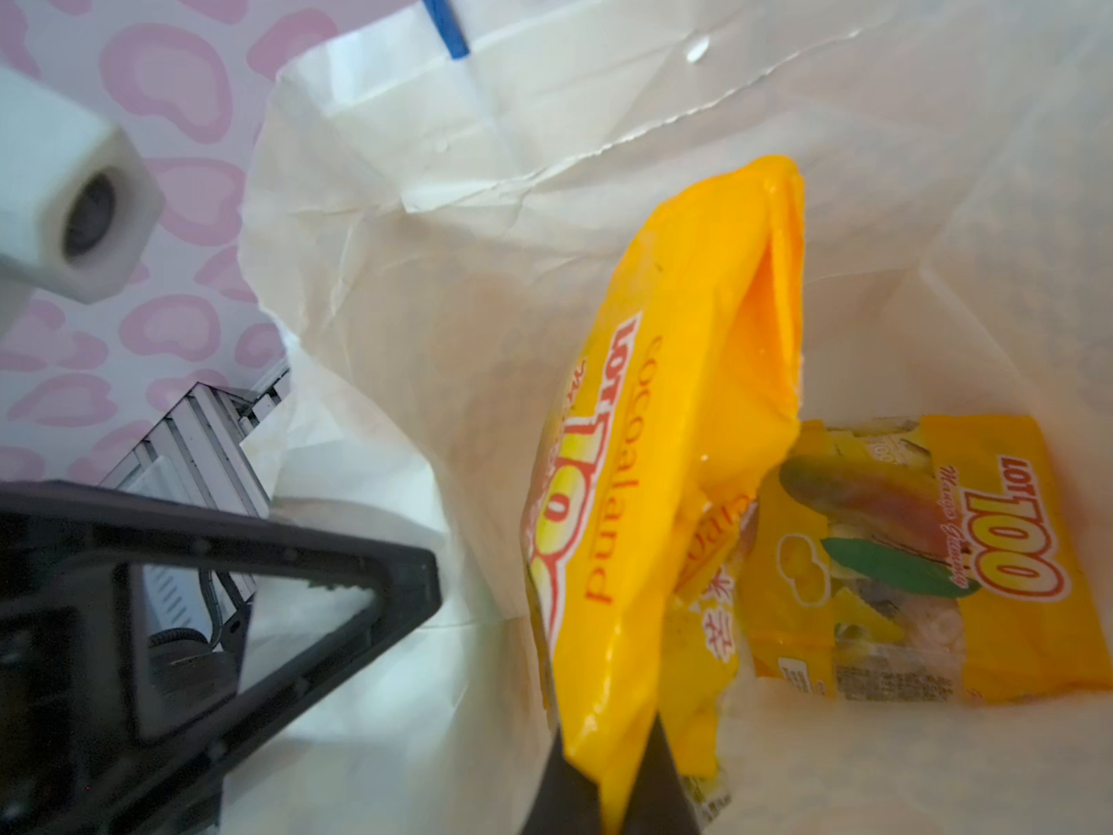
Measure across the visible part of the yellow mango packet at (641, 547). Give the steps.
True size ≈ 9.6 cm
Endpoints: (585, 774), (735, 171)
Size in pixels = √((735 - 585)² + (774 - 171)²) = 621 px
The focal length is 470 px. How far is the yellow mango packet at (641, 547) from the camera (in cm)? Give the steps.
Depth = focal length · true size / size in pixels = 470 · 9.6 / 621 = 7.3 cm
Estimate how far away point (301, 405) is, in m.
0.12
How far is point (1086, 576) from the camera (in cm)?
20.9
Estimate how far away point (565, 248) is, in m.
0.17
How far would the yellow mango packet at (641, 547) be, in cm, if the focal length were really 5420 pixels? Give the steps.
Depth = focal length · true size / size in pixels = 5420 · 9.6 / 621 = 83.8 cm
